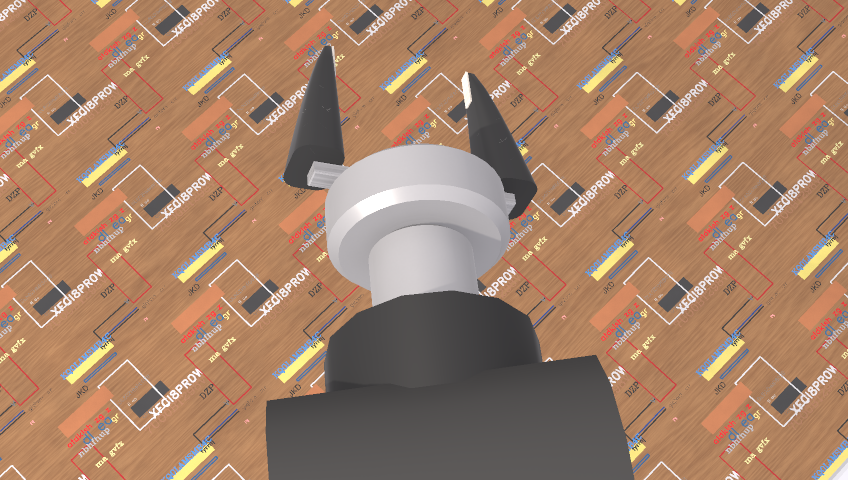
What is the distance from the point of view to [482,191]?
54.4 centimetres

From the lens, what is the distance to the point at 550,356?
1.566 metres

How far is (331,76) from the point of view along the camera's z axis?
1.936ft

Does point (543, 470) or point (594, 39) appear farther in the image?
point (594, 39)

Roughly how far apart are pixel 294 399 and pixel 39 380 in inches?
44.96

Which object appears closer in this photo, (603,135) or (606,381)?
(606,381)

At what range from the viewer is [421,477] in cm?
44.5

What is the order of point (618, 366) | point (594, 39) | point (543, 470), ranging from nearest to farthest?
point (543, 470) → point (618, 366) → point (594, 39)

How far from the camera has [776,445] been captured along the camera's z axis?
5.031ft

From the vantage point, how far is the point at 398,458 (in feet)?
1.475

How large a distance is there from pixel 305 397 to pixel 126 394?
111.2 centimetres

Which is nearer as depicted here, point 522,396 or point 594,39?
point 522,396

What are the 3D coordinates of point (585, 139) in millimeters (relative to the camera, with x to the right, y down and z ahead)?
(185, -115, 1653)

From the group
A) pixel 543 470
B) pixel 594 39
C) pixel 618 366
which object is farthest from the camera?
pixel 594 39

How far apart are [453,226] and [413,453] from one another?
0.123 metres

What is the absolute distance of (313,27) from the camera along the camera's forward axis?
1.702 meters

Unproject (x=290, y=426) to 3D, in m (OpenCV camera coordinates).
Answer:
(-0.043, 0.060, 0.462)

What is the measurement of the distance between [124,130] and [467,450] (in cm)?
127.2

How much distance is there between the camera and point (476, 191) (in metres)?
0.542

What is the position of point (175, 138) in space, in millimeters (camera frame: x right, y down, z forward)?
(-284, -116, 1653)

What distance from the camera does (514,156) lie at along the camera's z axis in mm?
594

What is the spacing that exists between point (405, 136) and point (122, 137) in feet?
1.063

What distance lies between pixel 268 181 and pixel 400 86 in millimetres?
191
